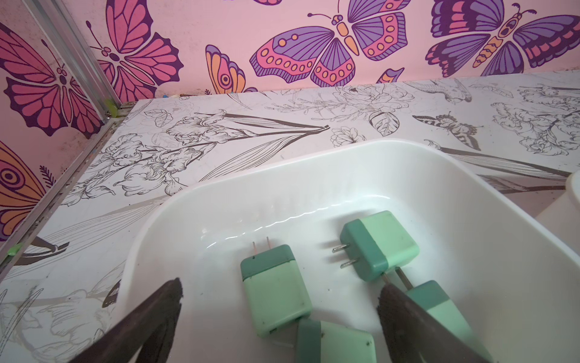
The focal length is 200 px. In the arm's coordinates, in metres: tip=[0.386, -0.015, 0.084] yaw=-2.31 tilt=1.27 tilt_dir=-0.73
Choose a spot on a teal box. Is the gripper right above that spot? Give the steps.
Teal box: at (276, 294)
Going straight down, the gripper lands at: (283, 322)
Offset right in the picture ≈ -0.004 m
Offset up in the picture ≈ 0.015 m
Picture right, in the arm's axes = (cos(yaw), sin(yaw)) = (cos(-2.31), sin(-2.31)) = (-0.674, -0.739)
Picture up, in the arm's axes = (-sin(yaw), cos(yaw)) = (0.739, -0.674)
Move = offset right · picture right + offset up · picture up = -0.004 · (-0.674, -0.739) + 0.015 · (0.739, -0.674) = (0.014, -0.007) m
Goal = tip + move = (0.386, -0.015) + (0.014, -0.007) = (0.400, -0.022) m
Distance to move = √(0.014² + (-0.007)²) = 0.016 m
Lined up (within 0.02 m)? 0.016 < 0.02, so yes
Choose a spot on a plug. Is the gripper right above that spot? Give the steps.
Plug: at (327, 342)
Going straight down, the gripper lands at: (283, 322)
Offset right in the picture ≈ 0.026 m
Offset up in the picture ≈ -0.010 m
Picture right, in the arm's axes = (cos(yaw), sin(yaw)) = (cos(-2.31), sin(-2.31)) = (-0.674, -0.739)
Picture up, in the arm's axes = (-sin(yaw), cos(yaw)) = (0.739, -0.674)
Move = offset right · picture right + offset up · picture up = 0.026 · (-0.674, -0.739) + (-0.010) · (0.739, -0.674) = (-0.025, -0.012) m
Goal = tip + move = (0.386, -0.015) + (-0.025, -0.012) = (0.361, -0.027) m
Distance to move = √((-0.025)² + (-0.012)²) = 0.028 m
Lined up (within 0.02 m)? 0.028 ≥ 0.02, so no
